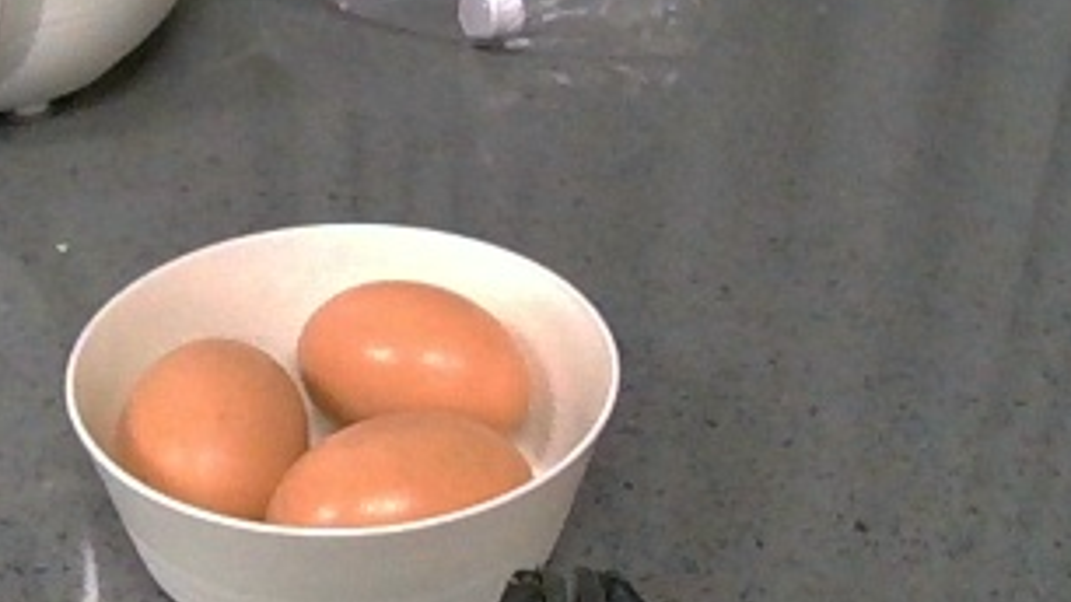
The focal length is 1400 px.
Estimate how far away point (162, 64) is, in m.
0.577
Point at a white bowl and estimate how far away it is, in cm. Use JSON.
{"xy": [390, 586], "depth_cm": 26.7}
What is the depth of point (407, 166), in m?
0.496
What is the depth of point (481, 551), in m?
0.271
